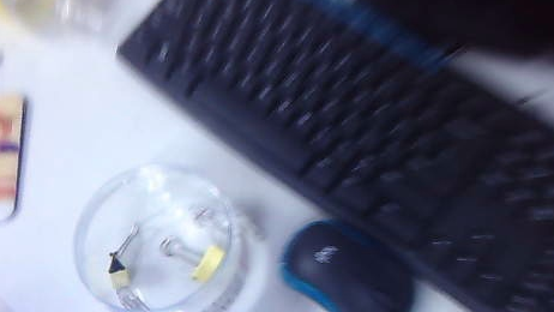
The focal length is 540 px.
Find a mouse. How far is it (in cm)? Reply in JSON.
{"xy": [333, 263], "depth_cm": 34.8}
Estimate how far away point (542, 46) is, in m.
0.41
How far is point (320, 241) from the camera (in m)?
0.36
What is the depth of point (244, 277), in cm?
38.7
